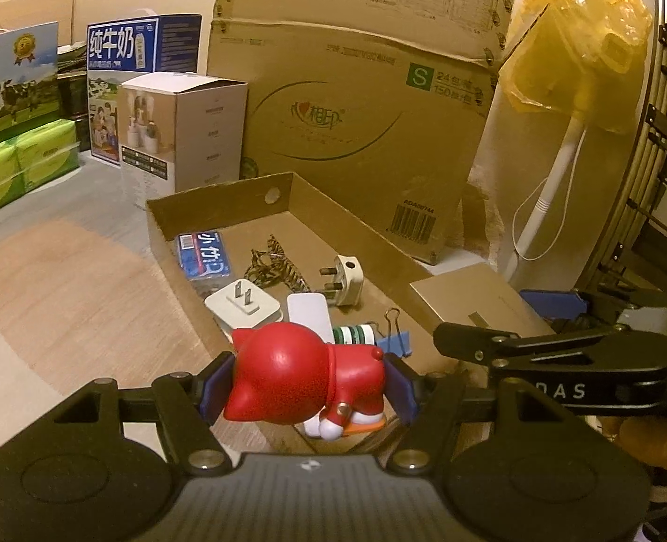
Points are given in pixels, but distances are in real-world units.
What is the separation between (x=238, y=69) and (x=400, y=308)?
38.6 centimetres

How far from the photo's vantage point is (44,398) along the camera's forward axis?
20.4cm

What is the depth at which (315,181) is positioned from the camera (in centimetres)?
47.1

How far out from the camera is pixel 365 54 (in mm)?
352

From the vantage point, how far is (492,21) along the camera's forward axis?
0.936 ft

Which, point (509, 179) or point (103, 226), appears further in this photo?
point (509, 179)

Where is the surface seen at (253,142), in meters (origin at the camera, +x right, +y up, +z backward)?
(-0.114, 0.187, -0.475)

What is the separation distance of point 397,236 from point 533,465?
0.428m

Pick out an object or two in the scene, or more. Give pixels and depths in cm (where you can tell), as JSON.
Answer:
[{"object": "patterned cord", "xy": [274, 263]}, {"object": "shallow cardboard tray", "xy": [221, 202], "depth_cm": 41.5}, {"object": "blue packet", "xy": [204, 260], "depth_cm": 33.7}, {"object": "white plug", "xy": [342, 279], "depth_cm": 35.2}, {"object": "white box", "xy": [183, 127], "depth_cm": 35.7}, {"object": "large cardboard carton", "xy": [361, 113], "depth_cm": 39.6}]

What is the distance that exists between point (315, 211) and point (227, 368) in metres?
0.354

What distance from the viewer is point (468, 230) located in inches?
22.77

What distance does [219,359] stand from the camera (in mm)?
125

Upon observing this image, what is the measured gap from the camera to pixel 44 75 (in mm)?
382

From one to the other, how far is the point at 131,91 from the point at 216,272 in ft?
0.877

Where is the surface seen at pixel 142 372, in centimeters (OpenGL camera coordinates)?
(-16.2, -8.7, -25.8)

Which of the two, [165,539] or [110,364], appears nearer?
[165,539]

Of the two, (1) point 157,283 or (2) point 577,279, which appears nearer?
(1) point 157,283

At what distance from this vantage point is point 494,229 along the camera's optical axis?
0.613 m
